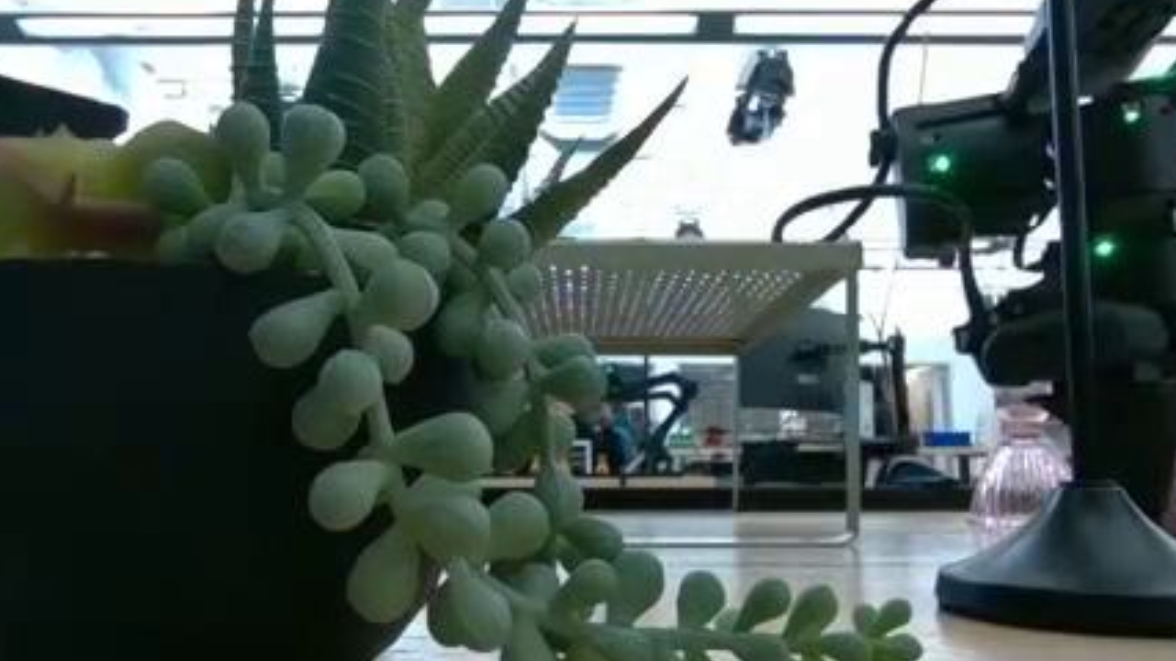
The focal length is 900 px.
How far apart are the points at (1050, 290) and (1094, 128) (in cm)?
7.7
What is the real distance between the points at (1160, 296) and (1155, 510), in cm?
9.5
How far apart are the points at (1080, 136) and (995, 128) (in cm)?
3.8
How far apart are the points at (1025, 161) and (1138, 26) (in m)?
0.077
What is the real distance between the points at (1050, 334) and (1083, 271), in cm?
7.7
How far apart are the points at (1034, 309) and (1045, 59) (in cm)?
11.8
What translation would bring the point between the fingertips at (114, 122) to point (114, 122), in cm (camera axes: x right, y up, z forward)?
0.1, -0.1, -0.3
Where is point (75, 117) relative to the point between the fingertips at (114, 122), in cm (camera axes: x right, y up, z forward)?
-1.2, 0.0, -1.0
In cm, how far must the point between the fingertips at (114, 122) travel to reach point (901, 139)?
37.4
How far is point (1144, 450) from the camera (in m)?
0.387
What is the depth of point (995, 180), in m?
0.428
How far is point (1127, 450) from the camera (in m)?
0.395
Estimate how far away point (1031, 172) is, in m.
0.424
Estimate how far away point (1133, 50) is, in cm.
41.7
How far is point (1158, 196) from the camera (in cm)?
40.6
